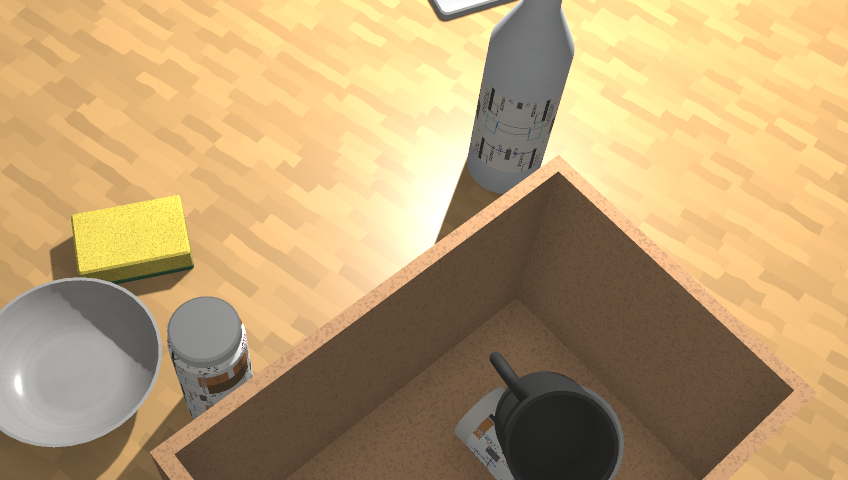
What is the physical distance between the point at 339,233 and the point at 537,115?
22.8 cm

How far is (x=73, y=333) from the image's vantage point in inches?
37.36

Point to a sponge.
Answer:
(132,241)

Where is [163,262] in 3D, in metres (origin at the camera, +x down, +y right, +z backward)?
(0.021, -0.242, -0.970)

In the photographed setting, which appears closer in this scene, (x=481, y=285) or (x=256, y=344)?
(x=481, y=285)

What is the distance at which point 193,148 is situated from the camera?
106.5cm

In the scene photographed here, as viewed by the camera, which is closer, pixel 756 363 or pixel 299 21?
pixel 756 363

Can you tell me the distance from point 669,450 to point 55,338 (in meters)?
0.56

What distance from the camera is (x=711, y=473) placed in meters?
0.70

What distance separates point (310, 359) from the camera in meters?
0.73

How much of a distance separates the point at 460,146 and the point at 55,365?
0.45m

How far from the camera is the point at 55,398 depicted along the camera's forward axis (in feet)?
3.01

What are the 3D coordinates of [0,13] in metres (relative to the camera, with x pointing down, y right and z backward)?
(-0.247, -0.462, -1.136)

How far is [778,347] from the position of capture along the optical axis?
999 mm

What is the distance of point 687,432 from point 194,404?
418 millimetres

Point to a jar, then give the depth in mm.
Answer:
(208, 351), 794 mm

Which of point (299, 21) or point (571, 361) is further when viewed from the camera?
point (299, 21)

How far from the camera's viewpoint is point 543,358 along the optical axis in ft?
3.19

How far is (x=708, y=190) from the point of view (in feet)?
3.56
